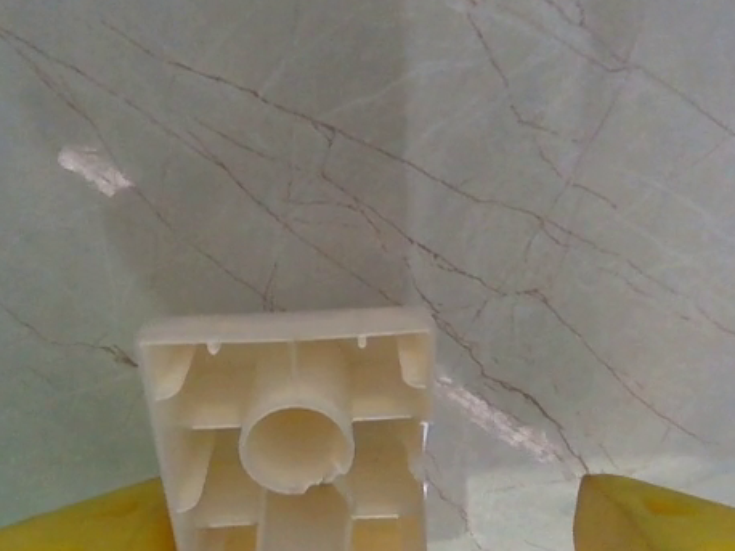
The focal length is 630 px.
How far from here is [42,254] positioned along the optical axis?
0.282ft

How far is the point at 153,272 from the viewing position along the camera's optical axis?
0.088 metres

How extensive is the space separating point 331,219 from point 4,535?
0.054 m

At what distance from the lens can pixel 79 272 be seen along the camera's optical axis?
8.7 cm

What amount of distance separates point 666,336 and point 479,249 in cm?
3.4

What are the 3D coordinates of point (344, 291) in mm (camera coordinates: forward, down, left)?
(90, 2, 3)

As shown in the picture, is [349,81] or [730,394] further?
[730,394]

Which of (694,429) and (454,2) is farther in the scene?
(694,429)

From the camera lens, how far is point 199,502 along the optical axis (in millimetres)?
73

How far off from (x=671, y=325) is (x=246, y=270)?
64mm

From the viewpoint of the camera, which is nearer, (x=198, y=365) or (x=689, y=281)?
(x=198, y=365)

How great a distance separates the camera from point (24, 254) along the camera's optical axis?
0.281 feet

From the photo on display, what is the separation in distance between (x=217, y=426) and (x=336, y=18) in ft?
0.162

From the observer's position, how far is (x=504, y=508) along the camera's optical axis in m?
0.108

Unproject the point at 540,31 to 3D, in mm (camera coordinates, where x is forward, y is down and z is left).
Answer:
(77, -30, -21)

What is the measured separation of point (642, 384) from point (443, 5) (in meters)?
0.065

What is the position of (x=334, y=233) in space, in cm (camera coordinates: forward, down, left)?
(8.7, -0.6, 0.4)

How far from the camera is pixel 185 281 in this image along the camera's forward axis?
0.088 metres

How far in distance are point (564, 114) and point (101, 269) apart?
6.6 centimetres

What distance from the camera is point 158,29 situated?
0.247 ft

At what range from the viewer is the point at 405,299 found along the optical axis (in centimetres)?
9.1
